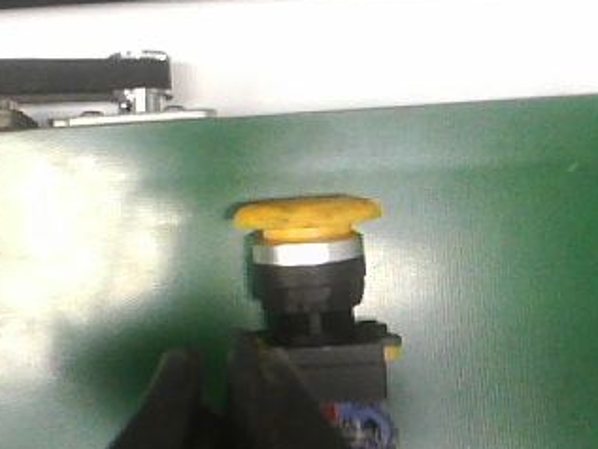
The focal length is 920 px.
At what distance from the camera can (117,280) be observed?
254mm

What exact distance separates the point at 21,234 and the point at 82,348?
36 mm

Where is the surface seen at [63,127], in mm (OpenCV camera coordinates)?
(-66, -27, 253)

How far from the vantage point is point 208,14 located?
0.909 feet

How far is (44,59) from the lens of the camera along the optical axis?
0.264 meters

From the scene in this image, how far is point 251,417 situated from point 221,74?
18.9 cm

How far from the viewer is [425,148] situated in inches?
10.16

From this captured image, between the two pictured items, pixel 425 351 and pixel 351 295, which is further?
pixel 425 351

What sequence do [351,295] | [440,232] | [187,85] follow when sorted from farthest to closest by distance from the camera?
[187,85]
[440,232]
[351,295]

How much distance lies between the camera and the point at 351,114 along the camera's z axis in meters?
0.256

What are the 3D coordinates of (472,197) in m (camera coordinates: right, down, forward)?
(0.048, -0.008, 0.259)

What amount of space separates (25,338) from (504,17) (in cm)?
16.7

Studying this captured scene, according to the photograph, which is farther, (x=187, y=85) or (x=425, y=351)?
(x=187, y=85)

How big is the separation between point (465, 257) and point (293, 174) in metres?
0.052

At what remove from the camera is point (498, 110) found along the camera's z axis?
10.21 inches

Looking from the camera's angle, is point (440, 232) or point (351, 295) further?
point (440, 232)

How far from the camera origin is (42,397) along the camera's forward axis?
0.827ft

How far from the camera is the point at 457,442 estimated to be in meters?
0.259

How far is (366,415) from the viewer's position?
0.230 m

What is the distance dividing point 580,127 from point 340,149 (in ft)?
0.216

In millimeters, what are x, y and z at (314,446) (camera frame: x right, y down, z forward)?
(1, 22, 92)

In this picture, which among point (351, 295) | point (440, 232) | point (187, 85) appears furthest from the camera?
point (187, 85)

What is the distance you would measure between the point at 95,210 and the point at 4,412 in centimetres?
6.1
